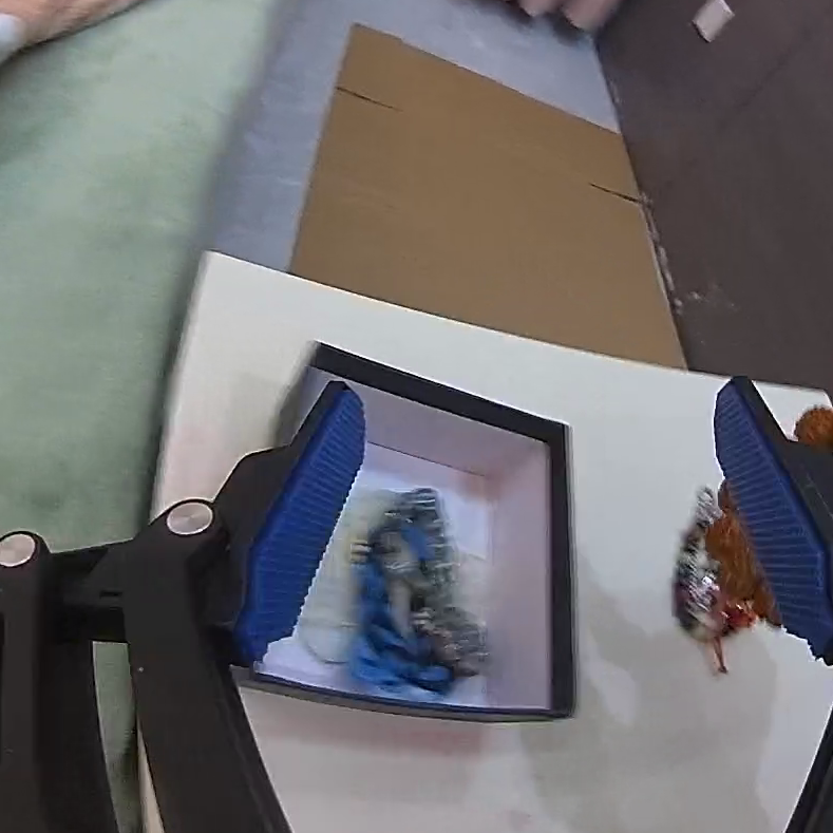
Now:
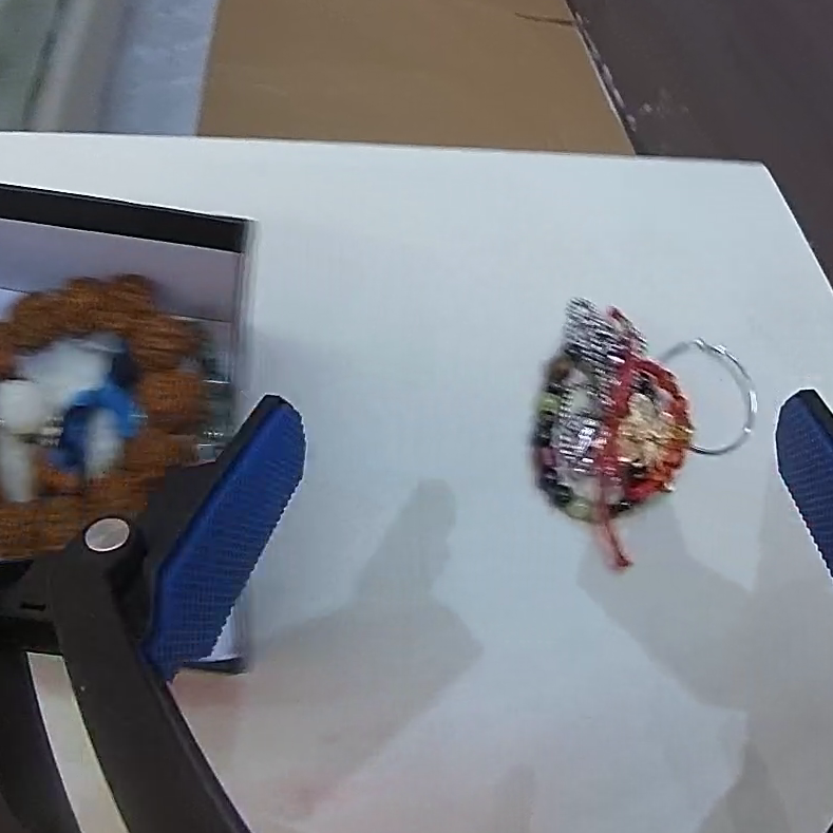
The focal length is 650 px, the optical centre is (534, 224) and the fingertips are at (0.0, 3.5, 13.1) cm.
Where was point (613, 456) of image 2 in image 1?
[722, 599]
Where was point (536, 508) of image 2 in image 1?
[674, 629]
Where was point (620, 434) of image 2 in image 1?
[732, 584]
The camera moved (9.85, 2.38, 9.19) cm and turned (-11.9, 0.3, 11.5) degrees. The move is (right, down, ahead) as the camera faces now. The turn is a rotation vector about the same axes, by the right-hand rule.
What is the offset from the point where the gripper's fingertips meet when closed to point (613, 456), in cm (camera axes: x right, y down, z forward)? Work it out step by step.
In image 1: (722, 599)
Lens distortion: too large to triangulate
Depth ≈ 22.3 cm
Right of the camera ≈ 2.9 cm
Down from the camera ≈ 8.4 cm
From the fingertips = (right, down, depth) − fingertips = (2.9, 8.4, 22.3) − (0.0, 3.5, 13.1) = (2.9, 4.9, 9.2) cm
Between the fingers? no
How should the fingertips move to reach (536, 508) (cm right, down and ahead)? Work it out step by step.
In image 1: (674, 629)
Lens distortion: too large to triangulate
Depth ≈ 21.0 cm
Right of the camera ≈ 0.1 cm
Down from the camera ≈ 9.8 cm
From the fingertips = (right, down, depth) − fingertips = (0.1, 9.8, 21.0) − (0.0, 3.5, 13.1) = (0.1, 6.3, 7.9) cm
Between the fingers? no
